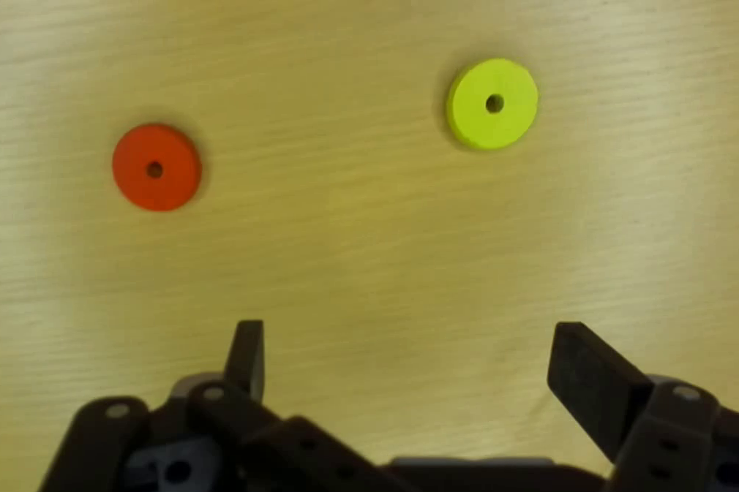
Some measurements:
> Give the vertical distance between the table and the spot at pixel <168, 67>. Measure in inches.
0.0
